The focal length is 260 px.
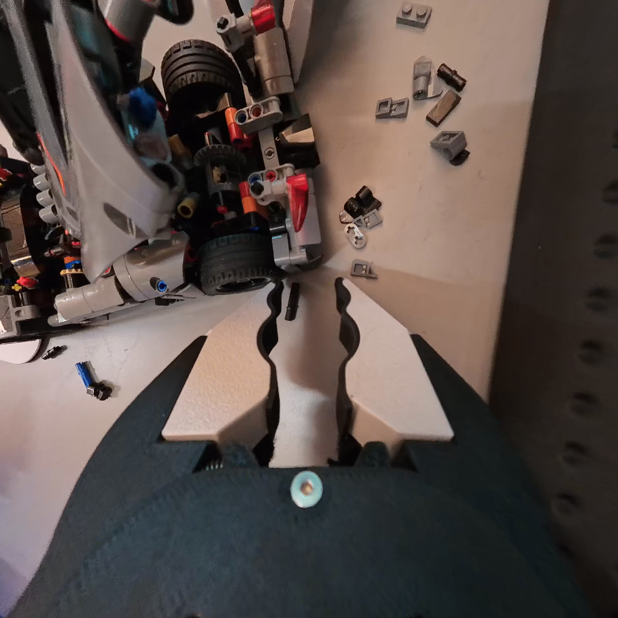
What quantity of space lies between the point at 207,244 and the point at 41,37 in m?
0.086

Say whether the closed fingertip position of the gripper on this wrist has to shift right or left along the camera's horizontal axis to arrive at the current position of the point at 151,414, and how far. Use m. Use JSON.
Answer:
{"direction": "left", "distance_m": 0.041}

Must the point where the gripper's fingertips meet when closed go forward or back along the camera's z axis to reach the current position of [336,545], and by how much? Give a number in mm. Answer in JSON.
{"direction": "back", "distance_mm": 109}

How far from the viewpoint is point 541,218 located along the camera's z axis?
0.117m

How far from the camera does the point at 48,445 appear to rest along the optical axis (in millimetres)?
218

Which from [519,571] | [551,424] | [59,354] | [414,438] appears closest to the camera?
[519,571]

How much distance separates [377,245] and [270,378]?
0.105m

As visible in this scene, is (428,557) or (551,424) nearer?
(428,557)

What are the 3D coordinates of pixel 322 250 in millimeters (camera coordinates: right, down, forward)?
(8, -35, 155)

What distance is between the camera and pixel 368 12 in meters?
0.147

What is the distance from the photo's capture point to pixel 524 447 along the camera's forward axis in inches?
4.60

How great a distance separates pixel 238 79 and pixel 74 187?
0.108 m

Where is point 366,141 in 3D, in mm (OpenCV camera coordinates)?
(33, -96, 149)

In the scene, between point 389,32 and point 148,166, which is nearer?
point 148,166

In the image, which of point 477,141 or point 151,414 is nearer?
point 151,414

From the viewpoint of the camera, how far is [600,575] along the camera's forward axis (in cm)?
10.6

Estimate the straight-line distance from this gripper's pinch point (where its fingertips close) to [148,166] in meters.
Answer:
0.112

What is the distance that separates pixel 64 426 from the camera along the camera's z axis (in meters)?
0.213

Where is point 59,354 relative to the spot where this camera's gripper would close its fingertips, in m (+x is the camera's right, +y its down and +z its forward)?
(-0.206, 0.053, 0.062)

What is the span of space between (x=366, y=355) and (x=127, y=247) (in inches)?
2.90

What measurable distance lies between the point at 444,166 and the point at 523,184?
0.038 meters

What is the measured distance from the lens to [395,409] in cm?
6.8

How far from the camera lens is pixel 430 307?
0.465 ft

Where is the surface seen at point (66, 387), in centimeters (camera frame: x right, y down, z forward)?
(-19.8, 6.4, 21.2)

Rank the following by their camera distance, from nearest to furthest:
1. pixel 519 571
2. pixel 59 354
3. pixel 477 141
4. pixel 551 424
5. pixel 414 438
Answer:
pixel 519 571 < pixel 414 438 < pixel 551 424 < pixel 477 141 < pixel 59 354

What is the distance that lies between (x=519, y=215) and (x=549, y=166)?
0.021m

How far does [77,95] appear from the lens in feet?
0.123
